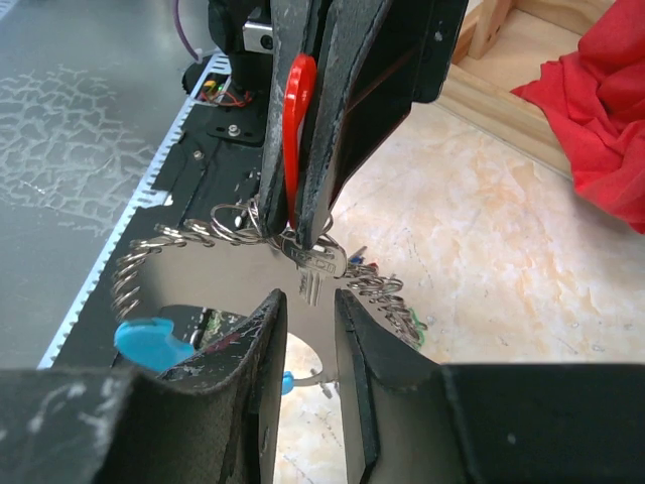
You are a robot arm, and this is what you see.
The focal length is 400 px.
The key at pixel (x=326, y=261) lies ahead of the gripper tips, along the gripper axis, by 1.5 cm.
